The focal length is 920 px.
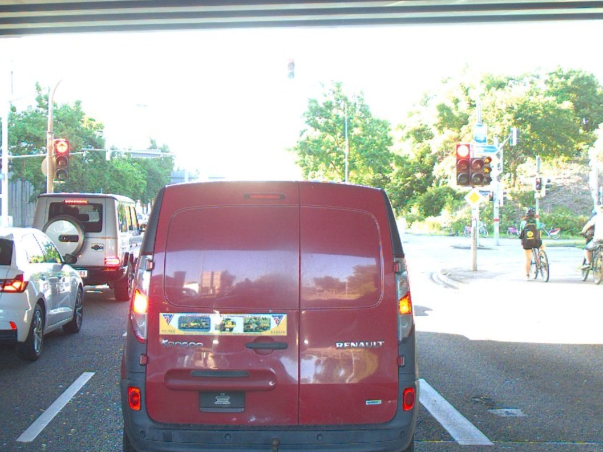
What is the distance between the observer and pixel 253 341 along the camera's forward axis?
503 centimetres

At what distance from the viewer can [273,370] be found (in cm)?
505

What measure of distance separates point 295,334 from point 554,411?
3632mm

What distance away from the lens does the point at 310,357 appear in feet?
16.6

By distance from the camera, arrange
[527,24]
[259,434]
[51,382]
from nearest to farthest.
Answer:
[259,434] → [51,382] → [527,24]

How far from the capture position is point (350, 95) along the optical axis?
239 feet

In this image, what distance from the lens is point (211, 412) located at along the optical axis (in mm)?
5050

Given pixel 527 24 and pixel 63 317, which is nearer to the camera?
pixel 63 317

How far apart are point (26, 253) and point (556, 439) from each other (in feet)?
20.0

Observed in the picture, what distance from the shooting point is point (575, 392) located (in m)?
8.71

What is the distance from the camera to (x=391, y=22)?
61.6 feet

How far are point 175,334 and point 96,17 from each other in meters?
14.4

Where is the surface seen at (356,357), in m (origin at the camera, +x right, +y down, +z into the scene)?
(0.30, 0.69, 5.10)

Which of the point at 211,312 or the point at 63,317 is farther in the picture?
the point at 63,317

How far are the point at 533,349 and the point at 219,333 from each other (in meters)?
7.37

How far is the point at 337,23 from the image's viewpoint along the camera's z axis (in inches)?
742

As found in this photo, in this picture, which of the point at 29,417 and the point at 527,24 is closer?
the point at 29,417

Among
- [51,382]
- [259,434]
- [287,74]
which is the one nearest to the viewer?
[259,434]

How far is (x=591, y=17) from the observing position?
18353 mm

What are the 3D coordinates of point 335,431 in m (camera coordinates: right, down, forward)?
(0.18, 1.07, 5.03)

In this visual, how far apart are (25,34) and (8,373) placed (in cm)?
1167

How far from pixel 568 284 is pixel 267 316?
1617 centimetres

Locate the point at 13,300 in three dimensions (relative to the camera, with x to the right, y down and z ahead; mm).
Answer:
(-3054, 748, 9684)
